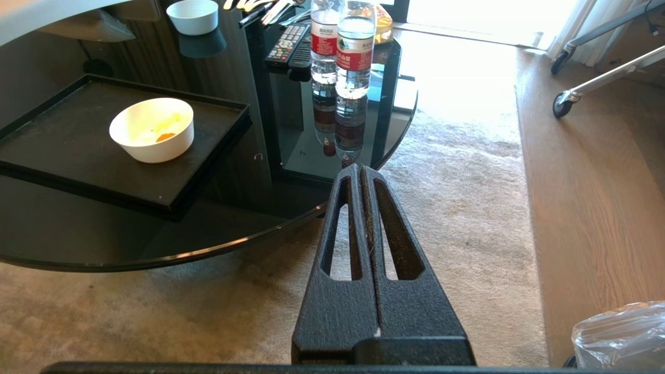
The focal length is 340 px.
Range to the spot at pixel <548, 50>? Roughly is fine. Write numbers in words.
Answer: One hundred sixty-two centimetres
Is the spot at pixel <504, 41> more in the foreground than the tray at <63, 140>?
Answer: Nope
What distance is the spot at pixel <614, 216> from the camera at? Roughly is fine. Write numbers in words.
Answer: One hundred centimetres
